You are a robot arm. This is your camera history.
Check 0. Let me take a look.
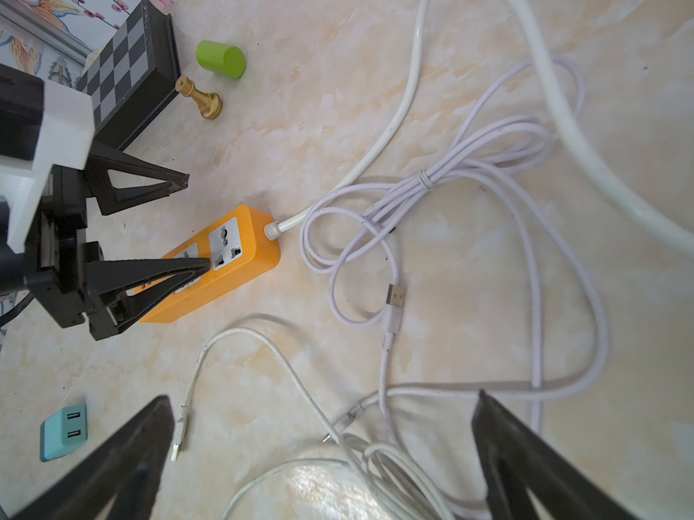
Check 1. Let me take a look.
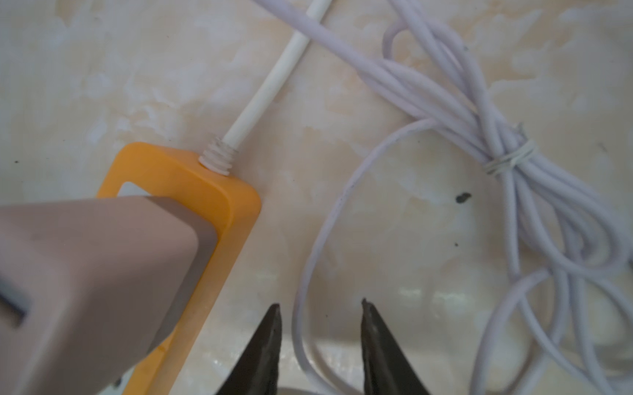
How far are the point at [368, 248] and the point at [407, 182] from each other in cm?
They're about 3.3 cm apart.
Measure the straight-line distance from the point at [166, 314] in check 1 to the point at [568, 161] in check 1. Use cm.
About 16.5 cm apart.
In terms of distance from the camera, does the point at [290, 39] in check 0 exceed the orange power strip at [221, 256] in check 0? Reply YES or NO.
YES
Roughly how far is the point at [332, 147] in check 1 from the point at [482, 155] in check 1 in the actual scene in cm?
roughly 6.0 cm
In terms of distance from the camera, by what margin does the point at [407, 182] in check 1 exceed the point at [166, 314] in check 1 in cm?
3.3 cm.
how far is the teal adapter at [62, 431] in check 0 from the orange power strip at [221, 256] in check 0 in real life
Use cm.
My estimate is 28.8 cm.
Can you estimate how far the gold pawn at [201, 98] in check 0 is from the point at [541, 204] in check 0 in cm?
About 32.9 cm.
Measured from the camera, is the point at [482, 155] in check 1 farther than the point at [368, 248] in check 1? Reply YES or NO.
NO
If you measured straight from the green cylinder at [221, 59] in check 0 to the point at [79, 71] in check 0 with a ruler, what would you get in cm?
Close to 56.3 cm.
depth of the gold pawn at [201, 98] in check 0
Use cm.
The depth is 31.3 cm.
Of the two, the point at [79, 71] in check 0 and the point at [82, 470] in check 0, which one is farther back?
The point at [79, 71] in check 0, I'd say.
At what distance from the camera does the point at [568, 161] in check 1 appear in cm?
Its depth is about 10.5 cm.
